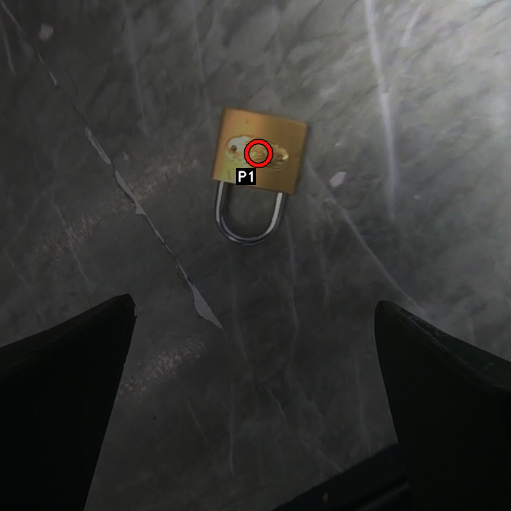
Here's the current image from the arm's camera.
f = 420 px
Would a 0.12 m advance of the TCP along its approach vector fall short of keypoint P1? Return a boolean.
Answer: false
